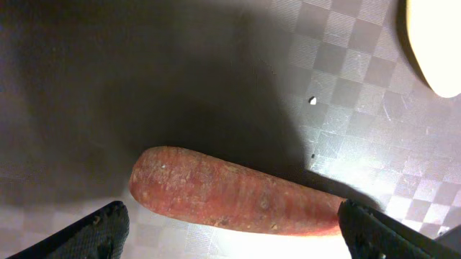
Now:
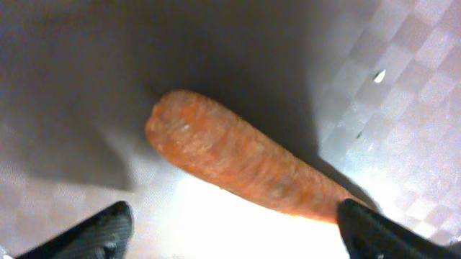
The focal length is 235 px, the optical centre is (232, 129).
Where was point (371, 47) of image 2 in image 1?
[297, 78]
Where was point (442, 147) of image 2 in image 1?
[396, 146]
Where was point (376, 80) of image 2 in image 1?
[312, 103]
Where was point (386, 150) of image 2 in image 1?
[344, 161]
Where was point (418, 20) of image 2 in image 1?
[331, 47]
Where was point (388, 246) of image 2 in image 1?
on the gripper
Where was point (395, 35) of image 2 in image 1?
[315, 63]
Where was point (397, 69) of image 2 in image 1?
[328, 90]
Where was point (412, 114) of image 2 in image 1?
[356, 124]
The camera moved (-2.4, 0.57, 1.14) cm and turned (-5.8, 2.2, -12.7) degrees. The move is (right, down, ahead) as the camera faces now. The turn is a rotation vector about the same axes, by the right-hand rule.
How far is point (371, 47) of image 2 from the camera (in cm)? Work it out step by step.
Same point in image 1: (297, 78)
Lens distortion: small
With the camera's turn undone = (297, 78) rotated by (5.8, -2.2, 12.7) degrees = (301, 68)
Parallax in x = 301 - 371 = -70 px
Pixels from centre = 301 - 232 = 69 px
Depth = (focal length * move right - pixels from centre * move ahead) / parallax = (235 * (-2.4) - 69 * 1.14) / (-70) = (-564 - 78.66) / (-70) = -642.66 / (-70) = 9.2 cm
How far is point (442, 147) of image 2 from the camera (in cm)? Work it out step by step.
Same point in image 1: (396, 146)
Lens distortion: small
With the camera's turn undone = (396, 146) rotated by (5.8, -2.2, 12.7) degrees = (377, 156)
Parallax in x = 377 - 442 = -65 px
Pixels from centre = 377 - 232 = 145 px
Depth = (focal length * move right - pixels from centre * move ahead) / parallax = (235 * (-2.4) - 145 * 1.14) / (-65) = (-564 - 165.3) / (-65) = -729.3 / (-65) = 11.2 cm
